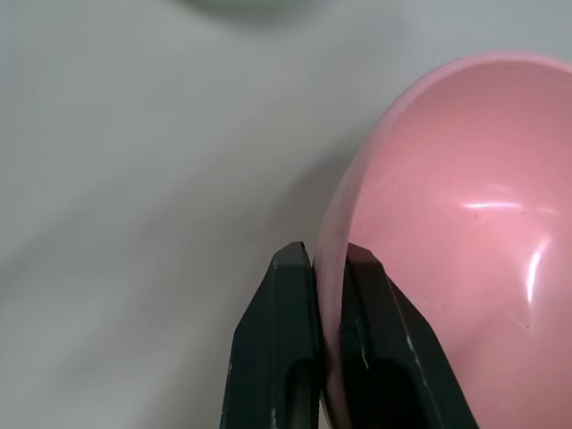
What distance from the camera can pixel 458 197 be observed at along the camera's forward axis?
13.6 centimetres

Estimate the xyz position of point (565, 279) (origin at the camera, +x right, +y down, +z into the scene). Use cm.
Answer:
(11.7, 2.7, 14.3)

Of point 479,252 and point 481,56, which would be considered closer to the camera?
point 481,56

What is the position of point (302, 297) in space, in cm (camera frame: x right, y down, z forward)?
(0.4, 1.6, 6.6)

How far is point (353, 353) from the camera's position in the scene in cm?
6.2

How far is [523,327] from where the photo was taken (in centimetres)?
13.9

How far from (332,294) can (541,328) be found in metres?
0.124

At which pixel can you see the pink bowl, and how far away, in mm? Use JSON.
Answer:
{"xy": [465, 231], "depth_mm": 136}

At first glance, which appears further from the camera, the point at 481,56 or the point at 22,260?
the point at 22,260

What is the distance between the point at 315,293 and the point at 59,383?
99mm

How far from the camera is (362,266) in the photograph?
0.073 meters

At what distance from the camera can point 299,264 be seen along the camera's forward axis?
0.240 ft

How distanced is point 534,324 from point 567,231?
0.133 feet

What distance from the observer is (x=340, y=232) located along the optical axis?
0.231 ft

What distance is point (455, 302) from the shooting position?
13.3 cm

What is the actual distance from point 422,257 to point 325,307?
0.077 meters

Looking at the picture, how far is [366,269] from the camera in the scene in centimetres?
7.3
